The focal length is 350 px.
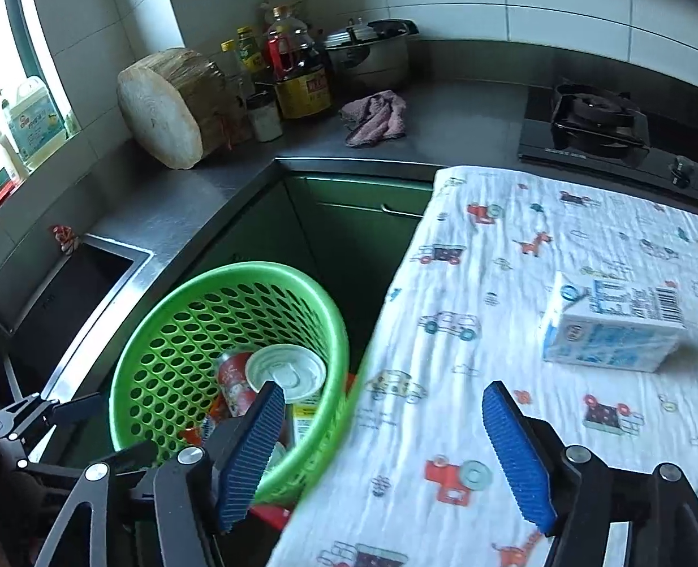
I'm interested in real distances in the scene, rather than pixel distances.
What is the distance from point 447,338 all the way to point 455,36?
0.86 meters

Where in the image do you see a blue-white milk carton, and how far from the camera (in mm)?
(611, 332), 187 mm

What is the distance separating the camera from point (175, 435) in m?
0.36

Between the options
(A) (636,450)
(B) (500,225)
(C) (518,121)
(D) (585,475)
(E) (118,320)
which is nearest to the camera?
(D) (585,475)

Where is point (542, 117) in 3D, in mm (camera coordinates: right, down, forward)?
(371, -333, 552)

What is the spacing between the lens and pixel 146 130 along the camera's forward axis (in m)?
0.70

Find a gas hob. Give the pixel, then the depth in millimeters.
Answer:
(591, 128), 482 millimeters

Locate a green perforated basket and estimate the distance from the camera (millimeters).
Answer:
(167, 343), 380 millimeters

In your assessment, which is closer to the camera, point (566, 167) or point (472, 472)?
point (472, 472)

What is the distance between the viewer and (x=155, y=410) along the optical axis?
34.6cm

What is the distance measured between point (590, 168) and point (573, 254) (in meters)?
0.23

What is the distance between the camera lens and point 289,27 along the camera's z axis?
1.965 ft

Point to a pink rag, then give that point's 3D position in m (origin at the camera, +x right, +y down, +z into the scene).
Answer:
(374, 117), at (0.042, -0.311, 0.598)

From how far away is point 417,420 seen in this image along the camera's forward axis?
0.23 meters

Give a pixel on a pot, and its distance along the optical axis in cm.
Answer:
(371, 46), 66.1 cm

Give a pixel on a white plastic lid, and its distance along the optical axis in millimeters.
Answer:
(286, 374), 403 millimeters

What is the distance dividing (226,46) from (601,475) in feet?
2.92

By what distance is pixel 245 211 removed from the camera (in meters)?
0.60

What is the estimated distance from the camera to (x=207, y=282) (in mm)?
385

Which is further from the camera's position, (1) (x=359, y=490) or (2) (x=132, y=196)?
(2) (x=132, y=196)

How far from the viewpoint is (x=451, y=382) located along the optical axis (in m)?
0.25

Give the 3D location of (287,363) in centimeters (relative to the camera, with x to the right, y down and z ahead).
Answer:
(-7.8, 9.8, 42.1)

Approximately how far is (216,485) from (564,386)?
0.25m
